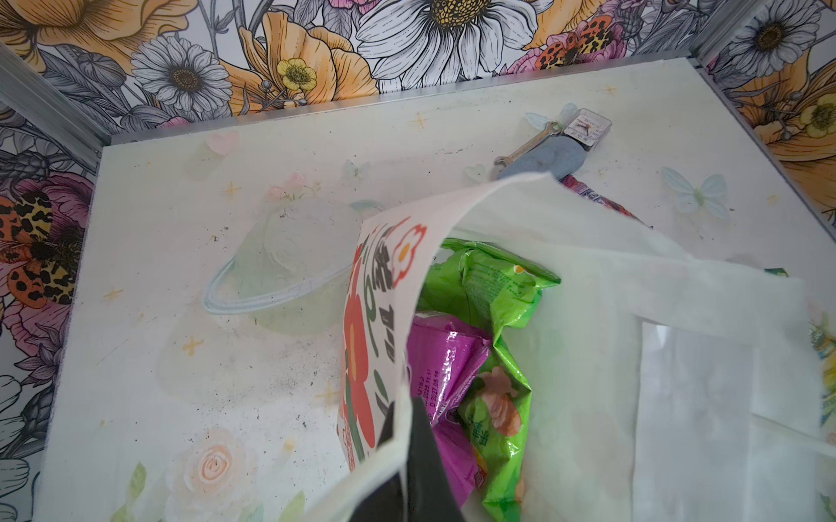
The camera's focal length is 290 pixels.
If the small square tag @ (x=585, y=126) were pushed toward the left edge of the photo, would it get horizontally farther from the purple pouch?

No

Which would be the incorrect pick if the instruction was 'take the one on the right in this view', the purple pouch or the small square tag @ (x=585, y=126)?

The purple pouch

